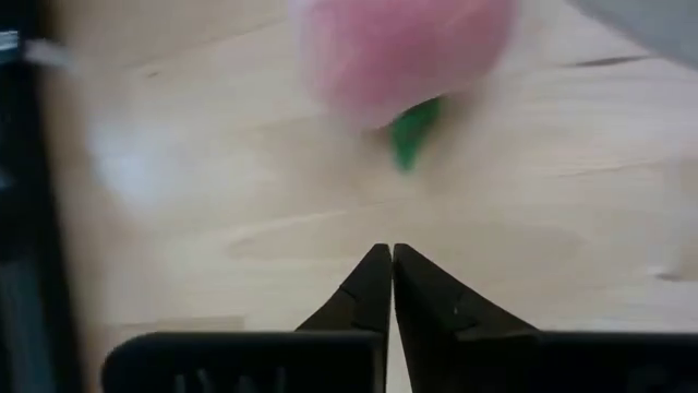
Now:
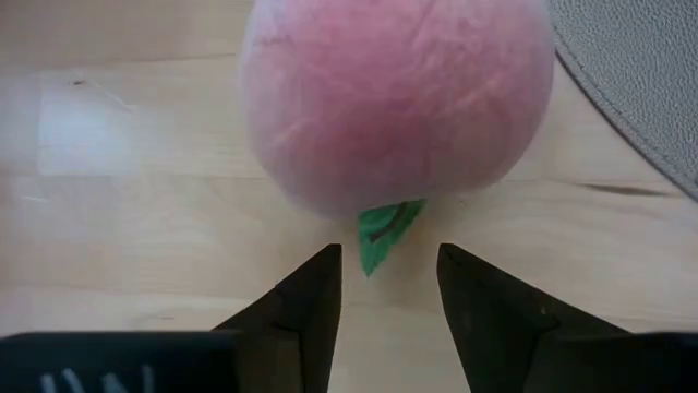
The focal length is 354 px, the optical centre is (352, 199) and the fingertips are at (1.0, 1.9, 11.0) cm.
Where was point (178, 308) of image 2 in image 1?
[257, 232]
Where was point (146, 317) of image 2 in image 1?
[237, 243]
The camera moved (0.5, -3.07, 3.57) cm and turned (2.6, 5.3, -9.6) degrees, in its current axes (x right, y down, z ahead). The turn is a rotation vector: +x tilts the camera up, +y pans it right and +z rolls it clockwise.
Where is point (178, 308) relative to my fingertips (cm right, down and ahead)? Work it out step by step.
In image 1: (257, 232)
Lens distortion: small
Without the rotation = (257, 232) rotated by (-2.6, -5.3, 9.6) degrees = (215, 230)
Shift in y = 230 - 308 = -78 px
Pixels from centre = 230 - 199 = 31 px
Depth = (focal length * move down - pixels from centre * move ahead) / shift = (354 * (-3.07) - 31 * 3.57) / (-78) = (-1086.78 - 110.67) / (-78) = -1197.45 / (-78) = 15.4 cm
Right of the camera = (x - centre x) * depth / focal length = (178 - 352) * 15.4 / 354 = -7.6 cm
Down from the camera = (y - centre y) * depth / focal length = (308 - 199) * 15.4 / 354 = 4.7 cm
From the fingertips = (right, down, depth) - fingertips = (-7.6, 4.7, 15.4) - (1.0, 1.9, 11.0) = (-8.6, 2.8, 4.4) cm
If I closed now, would that point be between the fingertips? no
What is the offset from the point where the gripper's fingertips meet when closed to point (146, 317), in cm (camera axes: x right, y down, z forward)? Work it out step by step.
In image 1: (237, 243)
Lens distortion: small
Without the rotation = (237, 243) rotated by (-2.6, -5.3, 9.6) degrees = (191, 238)
Shift in y = 238 - 317 = -79 px
Pixels from centre = 238 - 199 = 39 px
Depth = (focal length * move down - pixels from centre * move ahead) / shift = (354 * (-3.07) - 39 * 3.57) / (-79) = (-1086.78 - 139.23) / (-79) = -1226.01 / (-79) = 15.5 cm
Right of the camera = (x - centre x) * depth / focal length = (146 - 352) * 15.5 / 354 = -9.0 cm
Down from the camera = (y - centre y) * depth / focal length = (317 - 199) * 15.5 / 354 = 5.2 cm
From the fingertips = (right, down, depth) - fingertips = (-9.0, 5.2, 15.5) - (1.0, 1.9, 11.0) = (-10.0, 3.3, 4.5) cm
If I closed now, would that point be between the fingertips? no
